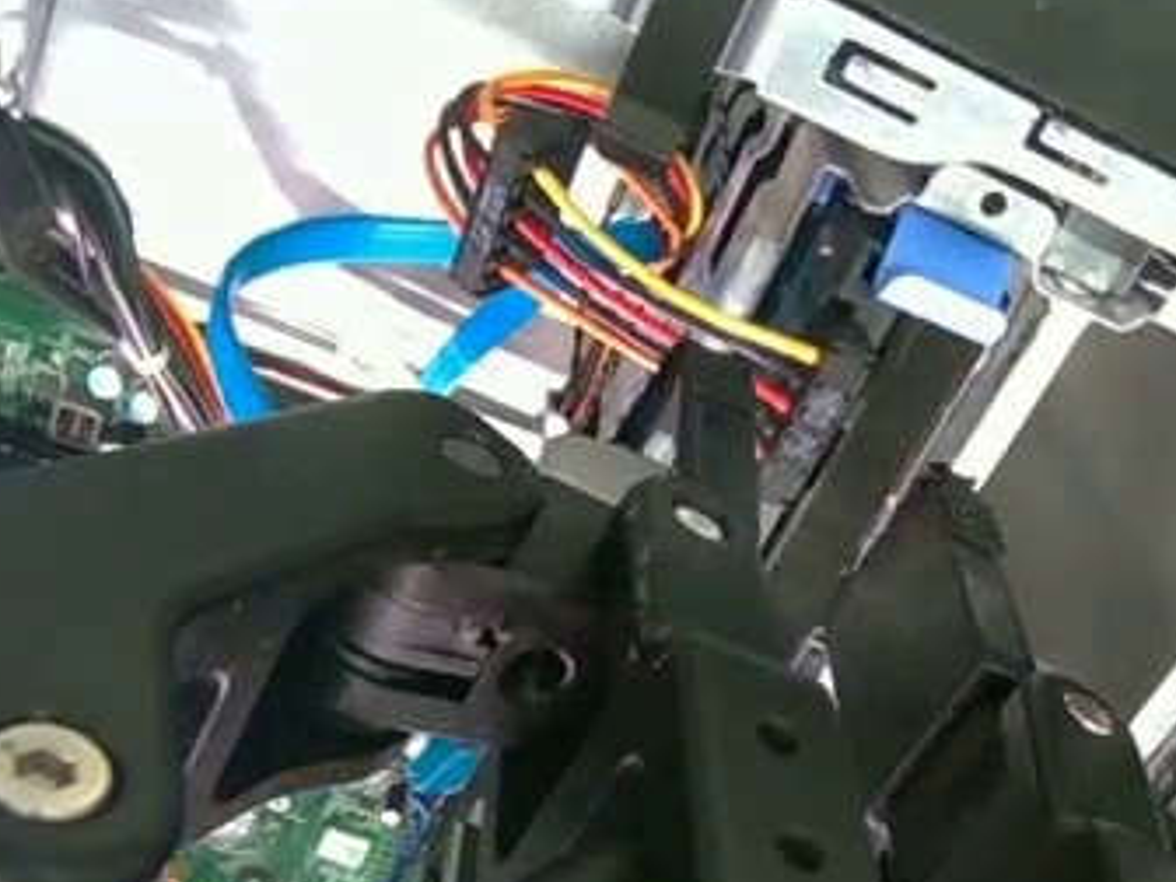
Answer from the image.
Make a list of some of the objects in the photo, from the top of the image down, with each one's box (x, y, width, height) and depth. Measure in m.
- multicolored power cable: [427, 70, 395, 343]; 0.175 m
- blue plastic latch: [875, 206, 147, 140]; 0.173 m

